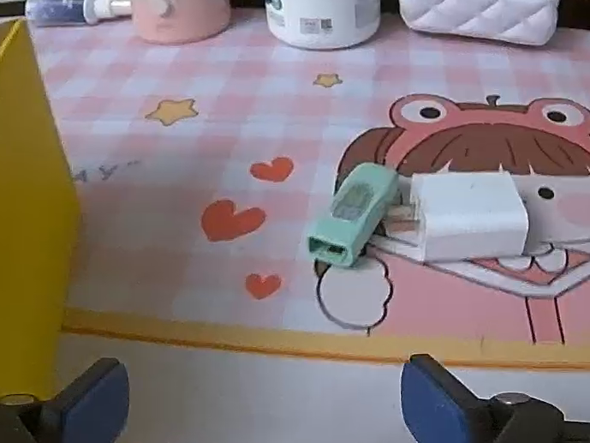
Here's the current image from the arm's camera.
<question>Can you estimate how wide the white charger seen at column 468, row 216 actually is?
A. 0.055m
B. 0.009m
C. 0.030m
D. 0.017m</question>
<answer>A. 0.055m</answer>
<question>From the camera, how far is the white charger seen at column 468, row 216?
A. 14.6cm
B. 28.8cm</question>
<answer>B. 28.8cm</answer>
